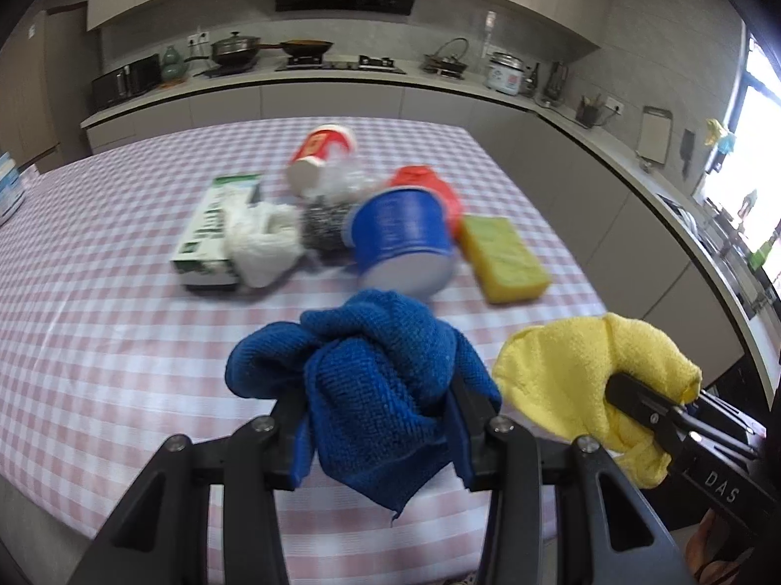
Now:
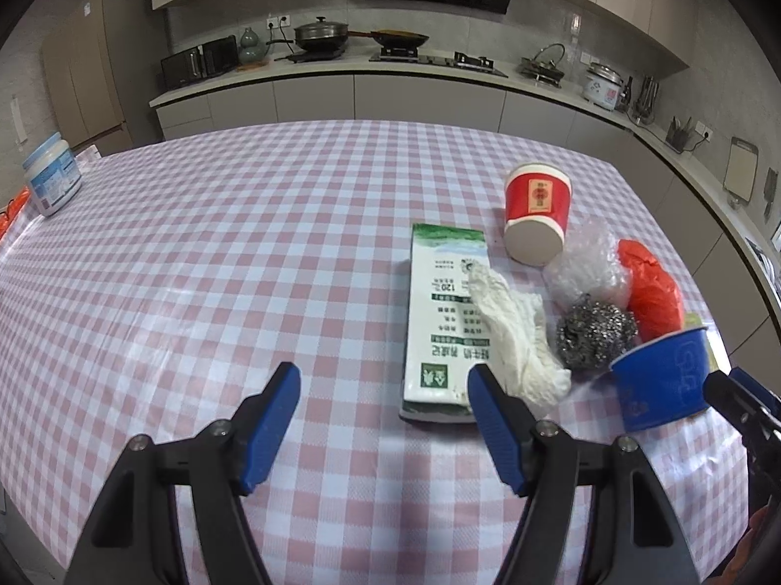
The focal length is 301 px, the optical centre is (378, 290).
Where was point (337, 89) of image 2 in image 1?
[246, 100]
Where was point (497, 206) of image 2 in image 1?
hidden
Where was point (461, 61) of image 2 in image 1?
[364, 63]
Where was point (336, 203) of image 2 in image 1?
[189, 181]
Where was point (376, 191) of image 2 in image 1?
[218, 170]
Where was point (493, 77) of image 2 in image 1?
[390, 75]
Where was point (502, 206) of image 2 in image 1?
hidden
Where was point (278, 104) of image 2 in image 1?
[194, 118]
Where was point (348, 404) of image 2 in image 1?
[160, 286]
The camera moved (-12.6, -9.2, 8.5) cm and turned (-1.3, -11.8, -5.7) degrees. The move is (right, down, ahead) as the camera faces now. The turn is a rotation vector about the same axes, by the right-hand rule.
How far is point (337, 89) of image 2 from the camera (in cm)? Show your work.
Match in image 1: (246, 100)
Lens distortion: too large to triangulate
Depth ≈ 125.1 cm
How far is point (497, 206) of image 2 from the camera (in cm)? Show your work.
Match in image 1: hidden, so can't triangulate
Depth ≈ 28.7 cm
